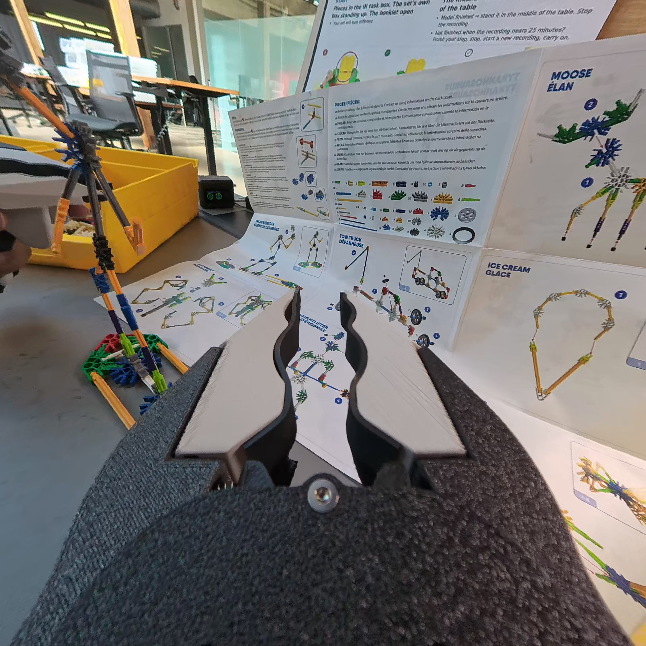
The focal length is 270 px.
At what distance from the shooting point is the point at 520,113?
21.6cm

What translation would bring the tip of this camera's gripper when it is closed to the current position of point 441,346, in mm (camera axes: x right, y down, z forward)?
(132, 40, 149)

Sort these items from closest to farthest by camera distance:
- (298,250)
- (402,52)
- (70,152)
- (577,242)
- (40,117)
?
(70,152)
(577,242)
(402,52)
(298,250)
(40,117)

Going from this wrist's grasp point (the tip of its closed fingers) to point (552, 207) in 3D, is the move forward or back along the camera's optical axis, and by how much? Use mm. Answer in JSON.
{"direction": "forward", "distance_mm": 70}

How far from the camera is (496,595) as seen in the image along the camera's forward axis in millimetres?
41

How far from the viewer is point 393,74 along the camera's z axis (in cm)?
29.1

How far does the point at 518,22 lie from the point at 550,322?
259 millimetres

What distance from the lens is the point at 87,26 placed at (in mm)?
4904

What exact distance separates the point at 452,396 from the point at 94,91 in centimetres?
437.8

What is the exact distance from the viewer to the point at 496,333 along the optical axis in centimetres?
26.7

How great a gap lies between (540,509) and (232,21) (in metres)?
6.448

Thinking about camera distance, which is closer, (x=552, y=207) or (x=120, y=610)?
(x=120, y=610)

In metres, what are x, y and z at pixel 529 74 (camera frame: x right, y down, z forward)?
(0.157, -0.189, 0.206)

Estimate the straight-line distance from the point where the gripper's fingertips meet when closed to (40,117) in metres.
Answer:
7.300

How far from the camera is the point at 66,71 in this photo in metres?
3.097

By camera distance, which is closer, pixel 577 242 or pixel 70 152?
pixel 70 152

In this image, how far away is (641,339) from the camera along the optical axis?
0.692 feet

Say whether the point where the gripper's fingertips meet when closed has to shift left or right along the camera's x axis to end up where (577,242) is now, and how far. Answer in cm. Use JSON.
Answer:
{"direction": "right", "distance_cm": 20.8}

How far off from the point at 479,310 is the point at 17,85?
332 mm

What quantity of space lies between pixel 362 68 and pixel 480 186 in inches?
8.03

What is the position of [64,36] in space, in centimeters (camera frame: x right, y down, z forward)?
(-460.2, -510.5, 482.3)

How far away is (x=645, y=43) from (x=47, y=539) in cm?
47.3

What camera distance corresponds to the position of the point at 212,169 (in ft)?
10.239

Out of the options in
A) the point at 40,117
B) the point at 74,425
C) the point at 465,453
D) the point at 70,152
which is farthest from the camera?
the point at 40,117

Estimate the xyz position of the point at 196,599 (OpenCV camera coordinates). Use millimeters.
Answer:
(-19, 41, 40)

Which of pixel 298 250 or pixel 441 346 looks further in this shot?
pixel 298 250

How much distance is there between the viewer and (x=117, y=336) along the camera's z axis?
268 mm
